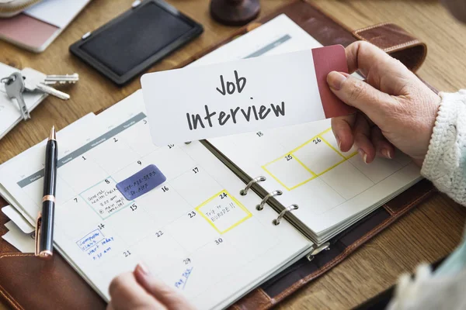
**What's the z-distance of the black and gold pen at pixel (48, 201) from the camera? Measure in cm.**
74.9 cm

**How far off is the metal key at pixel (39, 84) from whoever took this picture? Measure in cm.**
86.0 cm

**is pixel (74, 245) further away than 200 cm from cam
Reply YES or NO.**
NO

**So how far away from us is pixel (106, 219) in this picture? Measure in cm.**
74.7 cm

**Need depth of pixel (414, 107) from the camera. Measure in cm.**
76.2 cm

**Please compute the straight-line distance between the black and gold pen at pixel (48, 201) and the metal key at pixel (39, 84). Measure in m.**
0.159 m

